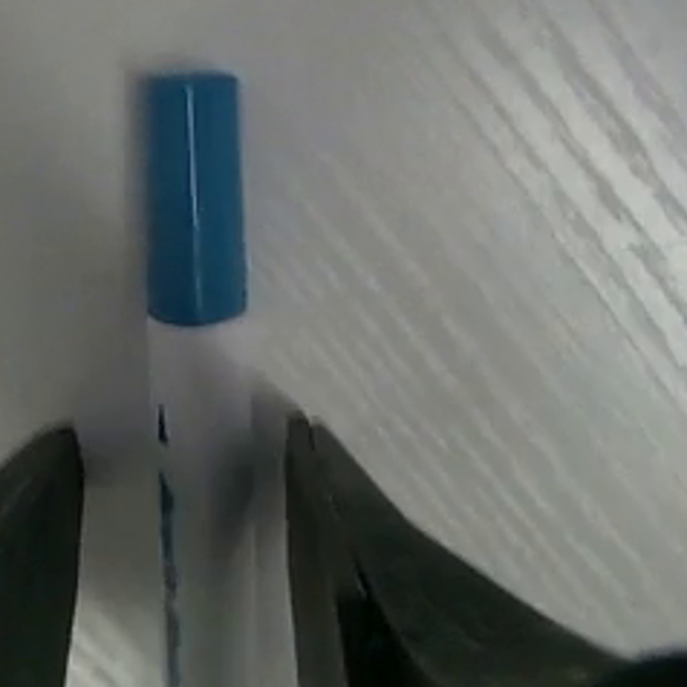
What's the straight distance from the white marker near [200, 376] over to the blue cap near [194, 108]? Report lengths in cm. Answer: approximately 3.3 cm
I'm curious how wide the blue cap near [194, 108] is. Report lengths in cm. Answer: approximately 1.1 cm
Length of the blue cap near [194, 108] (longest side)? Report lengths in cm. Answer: approximately 3.1 cm
